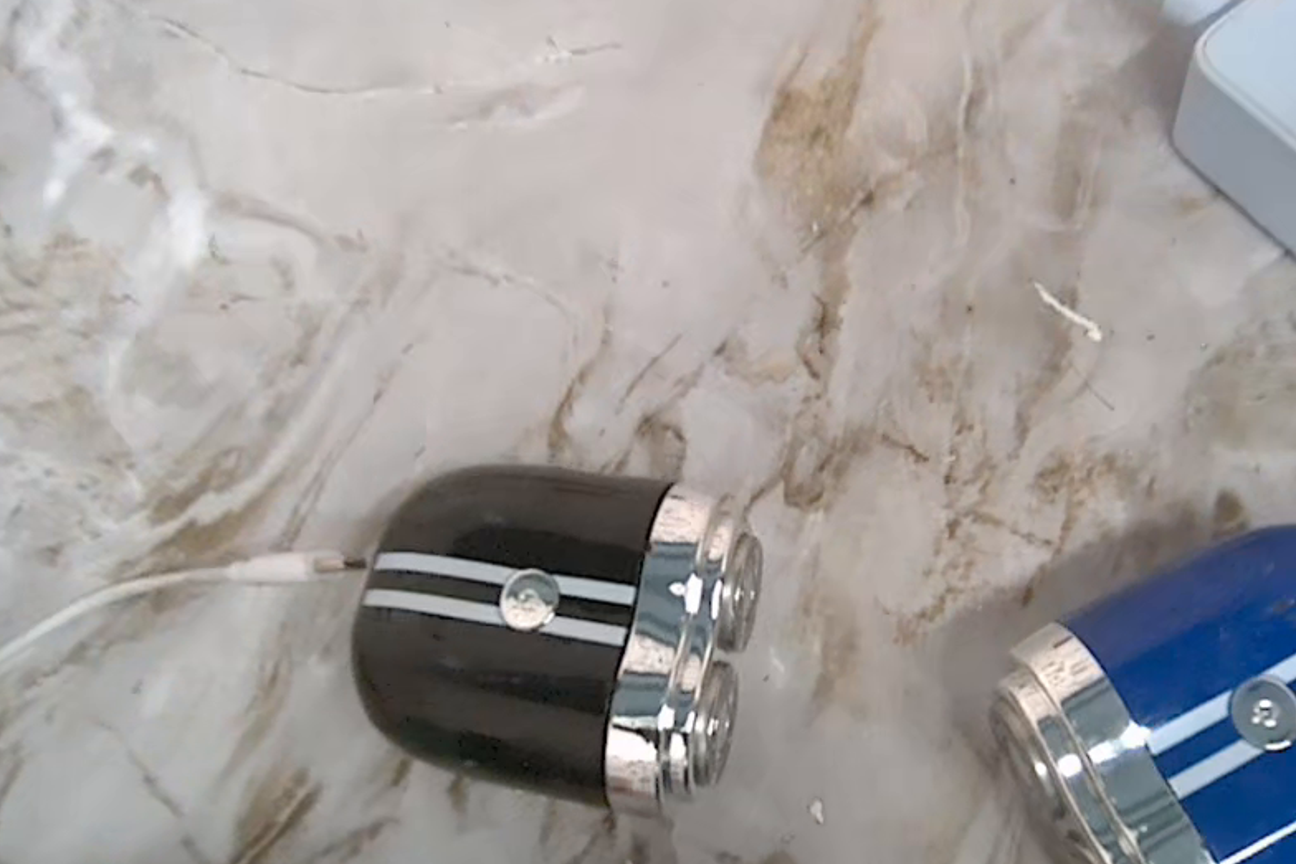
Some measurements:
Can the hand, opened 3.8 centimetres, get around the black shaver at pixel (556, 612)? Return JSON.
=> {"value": false}
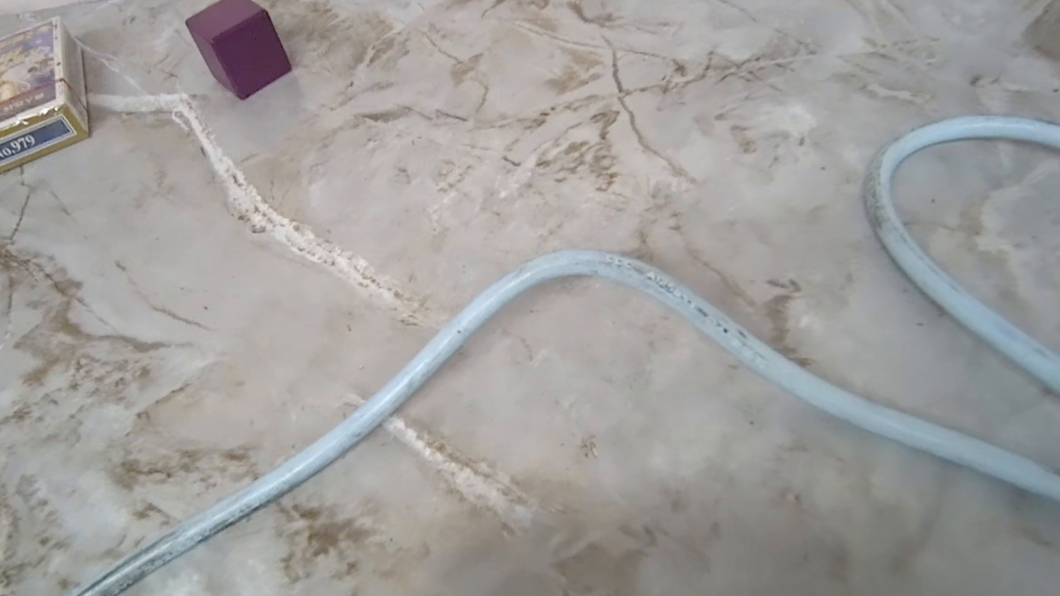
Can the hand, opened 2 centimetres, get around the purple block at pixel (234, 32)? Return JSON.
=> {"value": false}
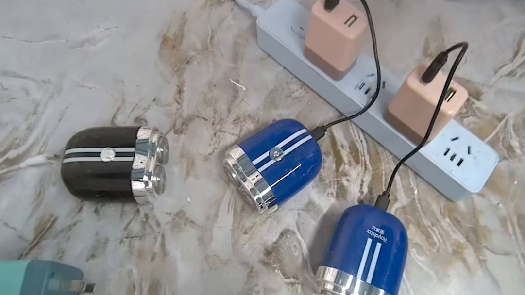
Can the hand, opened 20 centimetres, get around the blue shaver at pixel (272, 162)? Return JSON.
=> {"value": true}
